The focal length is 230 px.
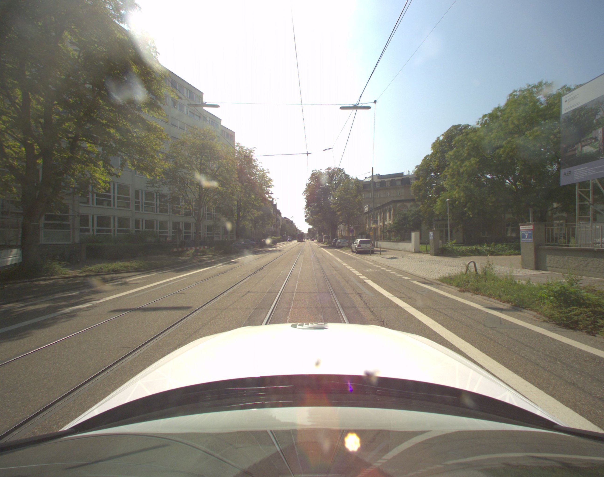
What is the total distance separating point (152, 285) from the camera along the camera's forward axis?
7590 mm

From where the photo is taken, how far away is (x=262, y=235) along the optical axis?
67844 millimetres

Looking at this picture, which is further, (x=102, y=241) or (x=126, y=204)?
(x=126, y=204)

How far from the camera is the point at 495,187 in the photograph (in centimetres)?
1862

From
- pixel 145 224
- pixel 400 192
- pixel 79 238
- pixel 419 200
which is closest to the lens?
pixel 79 238

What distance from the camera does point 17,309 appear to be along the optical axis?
5230 millimetres

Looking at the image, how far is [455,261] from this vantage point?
13469 millimetres

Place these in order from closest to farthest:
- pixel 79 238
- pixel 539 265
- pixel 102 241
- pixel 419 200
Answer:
pixel 539 265
pixel 79 238
pixel 102 241
pixel 419 200

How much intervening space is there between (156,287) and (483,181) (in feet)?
79.3

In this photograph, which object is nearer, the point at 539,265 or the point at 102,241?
the point at 539,265

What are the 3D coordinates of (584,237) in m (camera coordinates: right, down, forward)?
(9.77, 0.01, 7.94)

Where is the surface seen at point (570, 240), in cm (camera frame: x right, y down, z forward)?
(1038, 12, 889)

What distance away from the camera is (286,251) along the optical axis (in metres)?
25.4

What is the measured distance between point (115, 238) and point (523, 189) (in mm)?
37963

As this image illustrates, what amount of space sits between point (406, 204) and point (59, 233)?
141ft

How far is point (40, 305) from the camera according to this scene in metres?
5.51

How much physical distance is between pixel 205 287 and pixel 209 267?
17.2ft

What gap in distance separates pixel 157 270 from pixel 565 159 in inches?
731

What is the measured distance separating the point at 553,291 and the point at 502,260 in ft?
34.3

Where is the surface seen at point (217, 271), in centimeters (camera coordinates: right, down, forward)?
(-417, 159, 1058)

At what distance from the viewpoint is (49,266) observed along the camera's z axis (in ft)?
30.5

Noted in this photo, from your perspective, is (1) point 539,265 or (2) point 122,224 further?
(2) point 122,224

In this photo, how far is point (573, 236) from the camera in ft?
28.8
